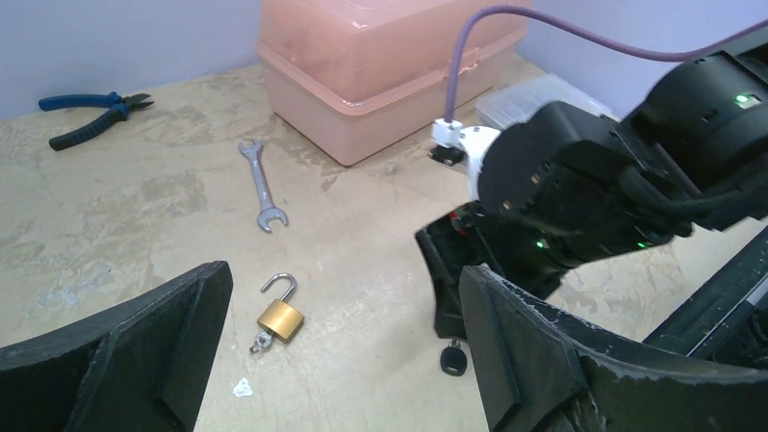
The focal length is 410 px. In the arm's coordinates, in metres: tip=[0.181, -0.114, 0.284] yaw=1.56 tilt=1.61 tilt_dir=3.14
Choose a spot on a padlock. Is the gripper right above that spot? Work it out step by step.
Padlock: pixel (282, 318)
Going straight down, the gripper lands: below the picture
Offset right in the picture ≈ -0.052 m
Offset up in the picture ≈ 0.117 m
Picture right, in the arm's axes = (cos(yaw), sin(yaw)) = (cos(1.56), sin(1.56)) = (0.011, 1.000)
Picture up, in the arm's axes = (-sin(yaw), cos(yaw)) = (-1.000, 0.011)
Move = offset right × picture right + offset up × picture up = -0.052 × (0.011, 1.000) + 0.117 × (-1.000, 0.011) = (-0.118, -0.051) m
New position = tip + move = (0.181, -0.114) + (-0.118, -0.051) = (0.063, -0.165) m
Distance to move = √((-0.118)² + (-0.051)²) = 0.129 m
Lined up (within 0.02 m)? 0.129 ≥ 0.02, so no
